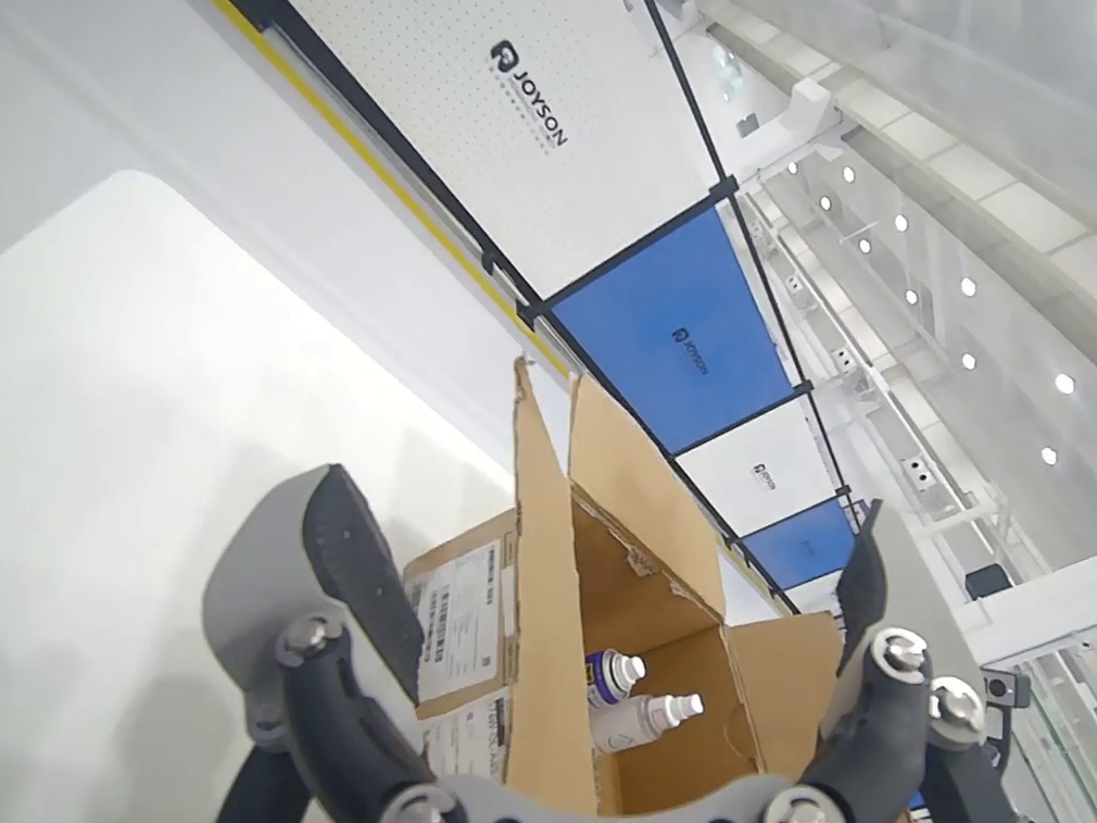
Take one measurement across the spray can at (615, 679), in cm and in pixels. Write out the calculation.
Physical size ≈ 4.2 cm
Endpoints: (614, 649), (617, 702)
Size in pixels = √((617 − 614)² + (702 − 649)²) = 53 px
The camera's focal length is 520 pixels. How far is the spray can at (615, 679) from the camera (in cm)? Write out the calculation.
Depth = focal length × physical size ÷ size in pixels = 520 × 4.2 ÷ 53 = 41.2 cm
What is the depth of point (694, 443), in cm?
358.2
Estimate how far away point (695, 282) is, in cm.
263.8
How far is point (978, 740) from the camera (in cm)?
7.5
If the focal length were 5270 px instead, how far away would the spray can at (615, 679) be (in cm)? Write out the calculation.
Depth = focal length × physical size ÷ size in pixels = 5270 × 4.2 ÷ 53 = 417.6 cm
